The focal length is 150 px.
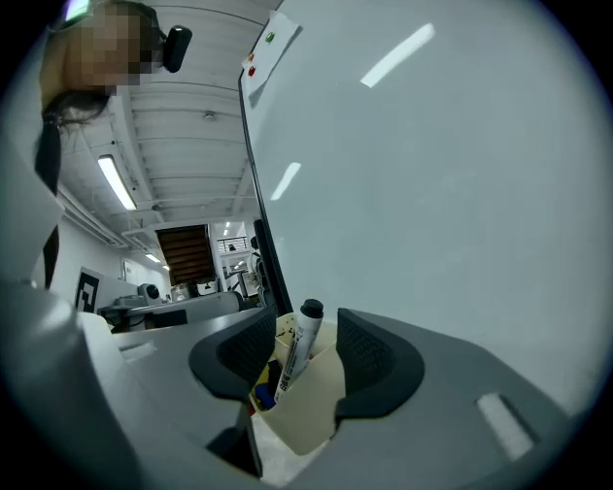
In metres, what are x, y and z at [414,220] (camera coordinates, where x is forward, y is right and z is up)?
(0.075, 0.064, 0.014)

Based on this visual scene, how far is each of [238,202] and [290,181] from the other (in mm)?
3272

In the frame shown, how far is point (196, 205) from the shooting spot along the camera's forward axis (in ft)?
8.388

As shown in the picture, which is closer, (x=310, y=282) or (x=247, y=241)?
(x=310, y=282)

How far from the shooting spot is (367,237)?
0.337 feet

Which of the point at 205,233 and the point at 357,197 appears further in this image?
the point at 205,233

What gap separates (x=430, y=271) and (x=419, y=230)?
25 millimetres

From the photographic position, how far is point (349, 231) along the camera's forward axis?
115 millimetres

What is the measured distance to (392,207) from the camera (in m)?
0.084

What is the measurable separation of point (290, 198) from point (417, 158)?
0.137 metres

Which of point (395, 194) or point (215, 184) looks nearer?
point (395, 194)

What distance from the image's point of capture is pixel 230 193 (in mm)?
2699

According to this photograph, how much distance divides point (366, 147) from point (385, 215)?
0.170 feet

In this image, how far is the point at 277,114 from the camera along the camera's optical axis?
6.57 inches

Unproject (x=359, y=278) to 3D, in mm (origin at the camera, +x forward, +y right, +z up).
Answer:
(114, 43, -28)

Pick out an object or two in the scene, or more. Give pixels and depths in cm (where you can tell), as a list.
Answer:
- holder (311, 413)
- white marker (300, 345): 9.0 cm

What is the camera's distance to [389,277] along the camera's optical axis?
0.093 m

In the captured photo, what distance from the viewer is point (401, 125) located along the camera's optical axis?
6.6cm
